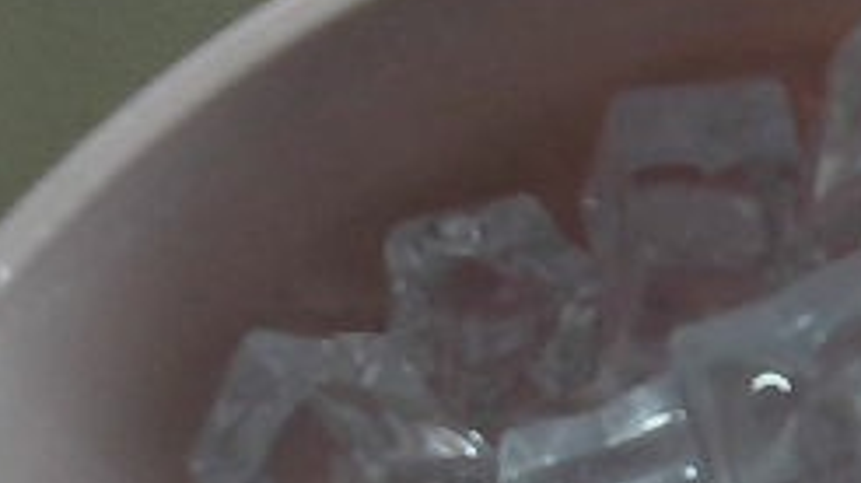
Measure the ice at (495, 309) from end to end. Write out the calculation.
Real size: about 2.3 cm
Opposite edges: (472, 208), (520, 416)
Apparent size = sqrt((520 - 472)^2 + (416 - 208)^2) = 213 px
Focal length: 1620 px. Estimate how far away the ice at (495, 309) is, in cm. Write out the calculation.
Depth = focal length * real size / apparent size = 1620 * 2.3 / 213 = 17.5 cm
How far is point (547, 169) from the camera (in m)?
0.17
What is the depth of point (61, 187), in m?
0.12
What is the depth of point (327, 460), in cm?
17.6
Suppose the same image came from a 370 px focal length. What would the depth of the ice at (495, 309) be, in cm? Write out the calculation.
Depth = focal length * real size / apparent size = 370 * 2.3 / 213 = 4.0 cm
